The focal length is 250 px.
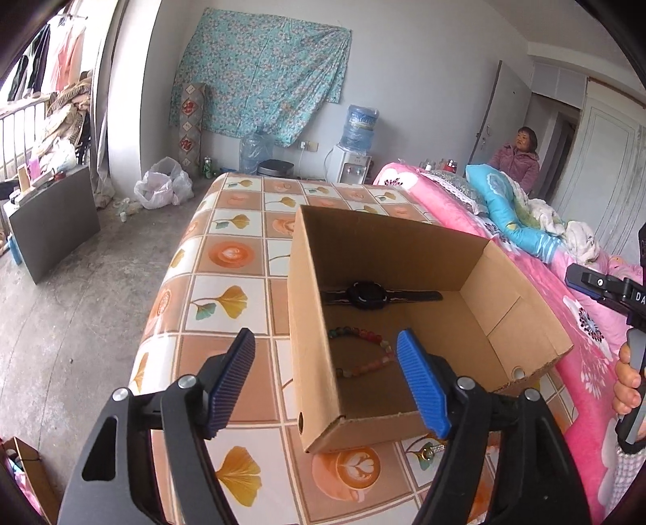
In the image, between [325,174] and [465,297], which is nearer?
[465,297]

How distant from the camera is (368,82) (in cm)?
159.7

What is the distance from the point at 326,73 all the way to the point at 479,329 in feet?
6.739

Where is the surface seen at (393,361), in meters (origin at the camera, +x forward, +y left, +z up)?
(0.253, -0.078, -0.098)

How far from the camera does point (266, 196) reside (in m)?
0.513

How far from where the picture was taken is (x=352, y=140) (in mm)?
1772

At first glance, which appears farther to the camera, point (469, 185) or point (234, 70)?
point (234, 70)

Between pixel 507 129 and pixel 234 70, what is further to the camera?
pixel 507 129

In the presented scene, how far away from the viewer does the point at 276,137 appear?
175.2cm

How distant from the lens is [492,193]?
700 mm

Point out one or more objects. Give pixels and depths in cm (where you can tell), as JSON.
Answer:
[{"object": "bead bracelet", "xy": [363, 351]}, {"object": "counter", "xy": [226, 259], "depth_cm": 32.6}, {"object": "black watch", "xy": [372, 296], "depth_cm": 31.3}, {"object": "box", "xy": [311, 364]}]

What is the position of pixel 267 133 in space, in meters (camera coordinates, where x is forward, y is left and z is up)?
(1.710, 0.443, 1.092)

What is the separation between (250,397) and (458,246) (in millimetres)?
326

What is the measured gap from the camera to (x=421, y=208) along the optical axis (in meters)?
0.627

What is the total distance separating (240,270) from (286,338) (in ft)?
0.391

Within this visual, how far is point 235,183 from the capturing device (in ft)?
1.779

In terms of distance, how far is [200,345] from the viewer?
218 mm

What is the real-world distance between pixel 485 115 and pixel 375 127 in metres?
1.291
